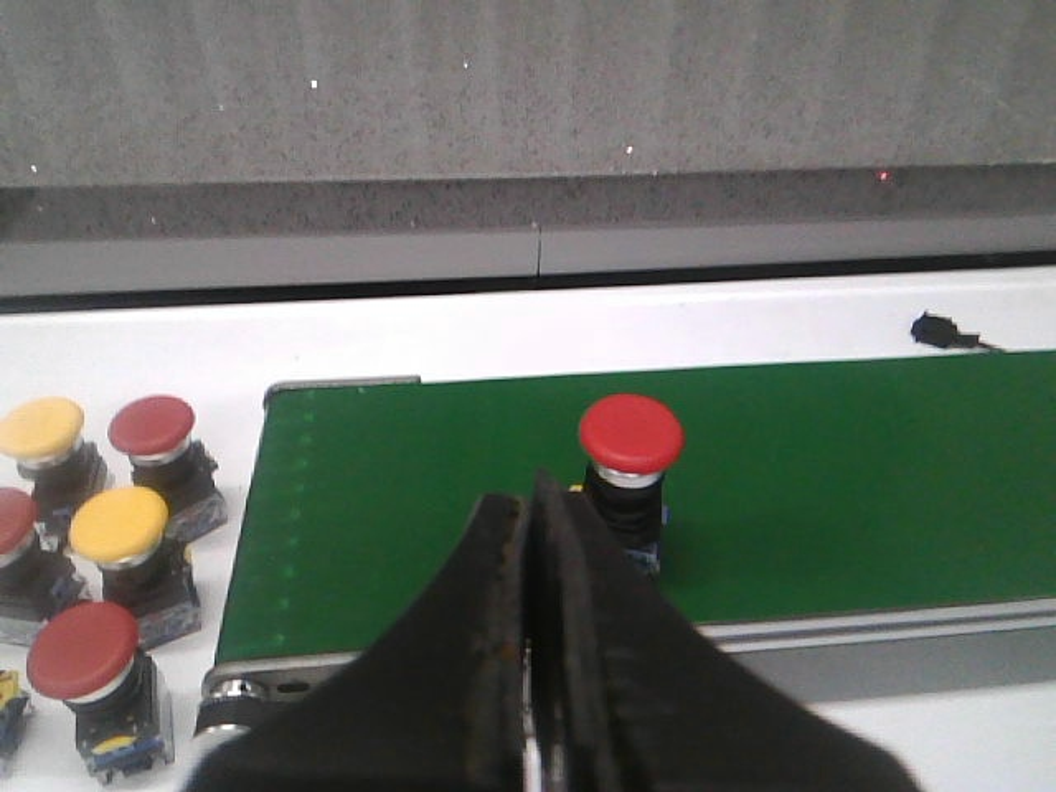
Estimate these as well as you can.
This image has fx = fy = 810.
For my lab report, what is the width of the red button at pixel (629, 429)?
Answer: About 38 millimetres across.
